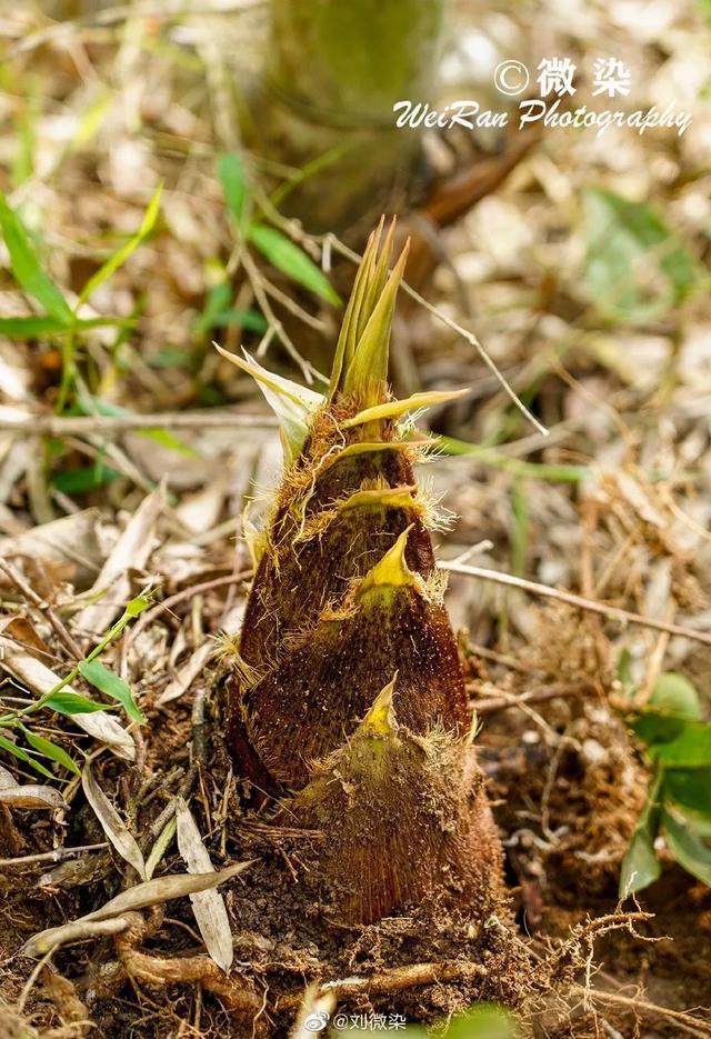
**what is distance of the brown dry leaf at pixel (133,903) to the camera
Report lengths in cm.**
53.7

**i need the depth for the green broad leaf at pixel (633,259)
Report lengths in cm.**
95.2

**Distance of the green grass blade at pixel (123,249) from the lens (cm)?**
67.4

